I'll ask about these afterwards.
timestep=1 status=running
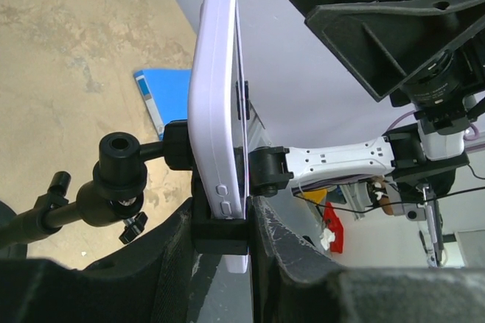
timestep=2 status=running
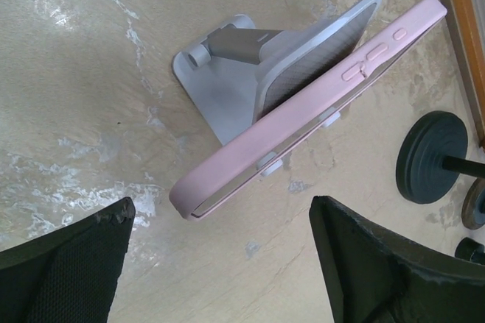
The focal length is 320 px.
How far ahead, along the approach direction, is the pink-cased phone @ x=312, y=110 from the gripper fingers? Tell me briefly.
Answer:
Approx. 0.4 inches.
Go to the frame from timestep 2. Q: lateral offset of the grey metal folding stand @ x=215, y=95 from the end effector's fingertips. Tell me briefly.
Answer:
It comes to 0.5 inches to the left.
